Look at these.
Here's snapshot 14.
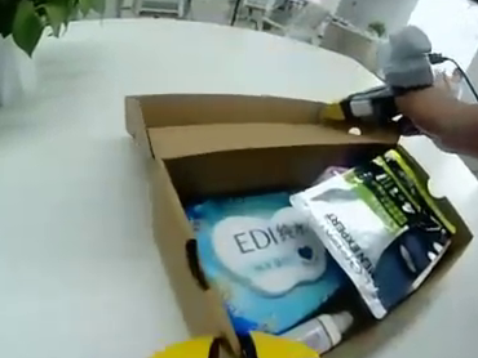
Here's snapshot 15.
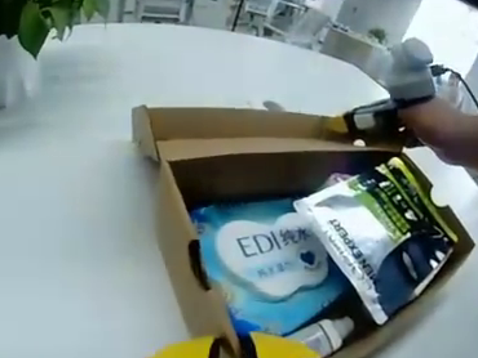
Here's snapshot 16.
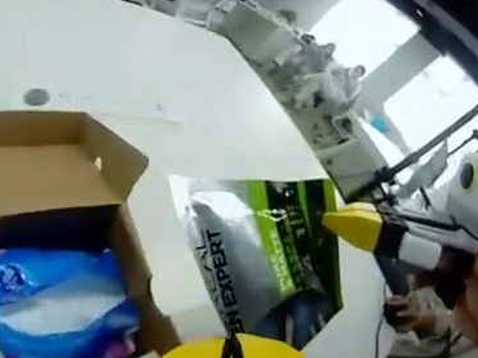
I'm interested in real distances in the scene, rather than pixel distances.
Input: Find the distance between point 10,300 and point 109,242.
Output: 98 mm.
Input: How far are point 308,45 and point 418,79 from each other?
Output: 2021 mm.
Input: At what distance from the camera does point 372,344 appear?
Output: 415 mm.
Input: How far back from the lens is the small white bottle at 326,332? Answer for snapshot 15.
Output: 168 mm.
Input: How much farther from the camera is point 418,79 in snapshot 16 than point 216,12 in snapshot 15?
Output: 1181 mm.
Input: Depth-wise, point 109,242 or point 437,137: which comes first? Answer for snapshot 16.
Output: Point 109,242.
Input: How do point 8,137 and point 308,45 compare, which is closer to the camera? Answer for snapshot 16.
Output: Point 8,137.
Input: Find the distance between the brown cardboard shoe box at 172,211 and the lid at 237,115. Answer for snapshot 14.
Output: 229 mm.
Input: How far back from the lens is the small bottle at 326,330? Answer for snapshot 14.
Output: 171 mm.
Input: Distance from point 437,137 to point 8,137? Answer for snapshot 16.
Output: 1072 mm.
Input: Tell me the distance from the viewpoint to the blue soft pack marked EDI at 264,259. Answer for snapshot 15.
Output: 201 mm.
